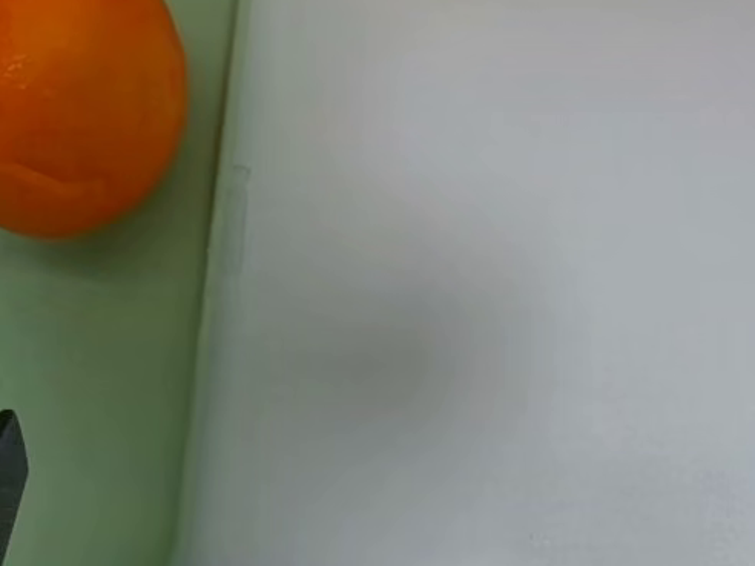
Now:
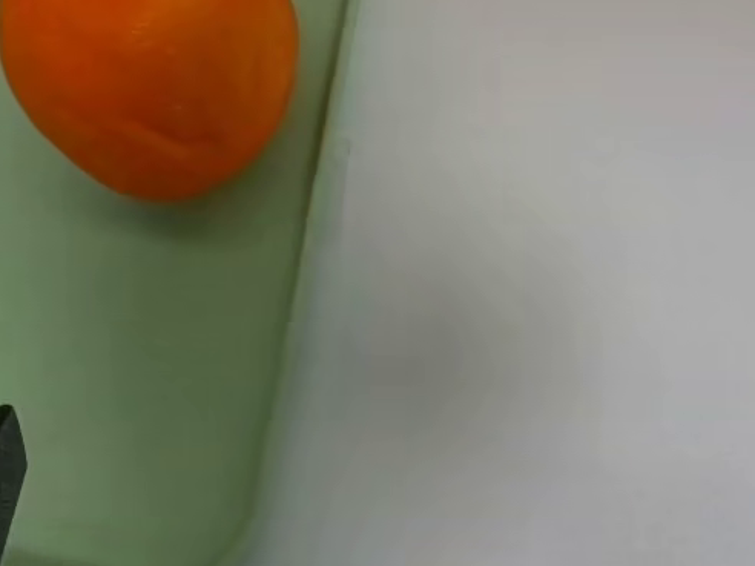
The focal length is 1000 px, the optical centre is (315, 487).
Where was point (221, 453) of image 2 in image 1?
[141, 486]
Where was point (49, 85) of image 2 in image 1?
out of view
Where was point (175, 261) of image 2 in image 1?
[82, 295]
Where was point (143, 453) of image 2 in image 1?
[63, 491]
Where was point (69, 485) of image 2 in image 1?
out of view
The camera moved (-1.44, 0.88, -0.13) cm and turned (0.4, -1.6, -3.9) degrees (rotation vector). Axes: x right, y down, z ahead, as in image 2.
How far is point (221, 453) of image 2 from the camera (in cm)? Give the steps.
In image 1: (141, 486)
Lens distortion: small
With the camera's turn undone = (141, 486) rotated by (-0.4, 1.6, 3.9) degrees = (170, 482)
Disparity in x = 170 − 221 = -51 px
Pixels from centre = 170 − 315 = -145 px
Depth = (focal length × move right − pixels from centre × move ahead) / disparity = (1000 × (-1.44) − (-145) × (-0.13)) / (-51) = (-1440 − 18.85) / (-51) = -1458.85 / (-51) = 28.6 cm
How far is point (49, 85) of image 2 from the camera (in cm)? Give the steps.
In image 1: out of view, so can't triangulate
Depth by eye ≈ 23.1 cm
